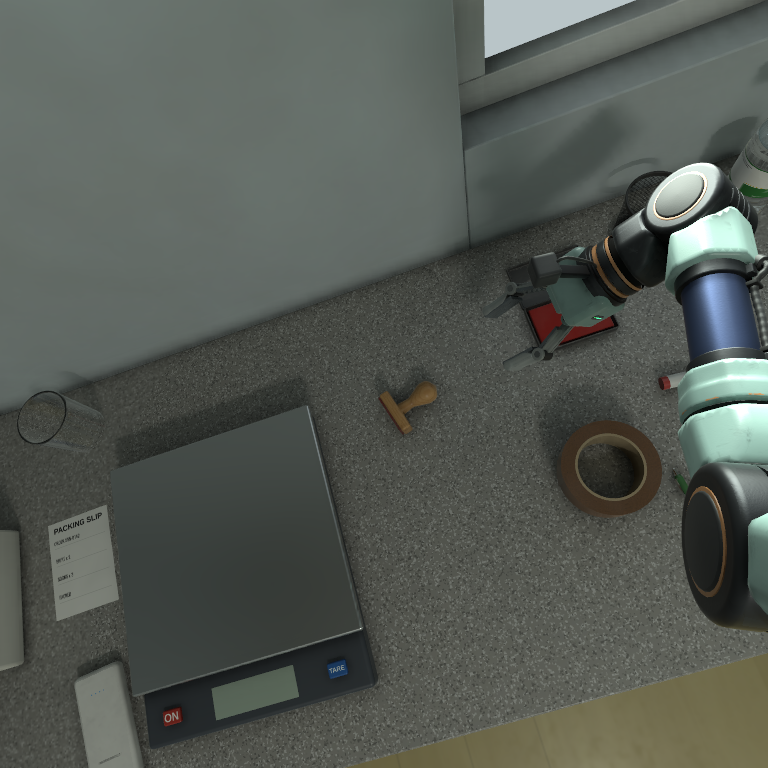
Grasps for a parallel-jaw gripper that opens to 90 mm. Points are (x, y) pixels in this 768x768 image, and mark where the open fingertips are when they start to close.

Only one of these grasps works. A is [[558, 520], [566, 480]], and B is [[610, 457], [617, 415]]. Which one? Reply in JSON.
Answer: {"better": "B", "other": "finger_hits_object"}

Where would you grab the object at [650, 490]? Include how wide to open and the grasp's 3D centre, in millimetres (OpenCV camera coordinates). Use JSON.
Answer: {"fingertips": [[602, 522], [611, 490]], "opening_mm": 42, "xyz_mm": [277, 152, 664]}

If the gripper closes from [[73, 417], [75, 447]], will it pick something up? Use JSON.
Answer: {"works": false, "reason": "slips"}

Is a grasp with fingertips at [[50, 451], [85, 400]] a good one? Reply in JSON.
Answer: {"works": true}

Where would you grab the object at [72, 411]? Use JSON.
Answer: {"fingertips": [[59, 455], [84, 398]]}

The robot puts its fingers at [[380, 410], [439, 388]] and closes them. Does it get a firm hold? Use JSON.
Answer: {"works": true}

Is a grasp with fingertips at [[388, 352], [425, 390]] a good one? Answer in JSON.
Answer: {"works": false, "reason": "finger_hits_object"}

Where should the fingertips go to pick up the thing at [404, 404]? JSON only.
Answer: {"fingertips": [[385, 418], [442, 389]]}

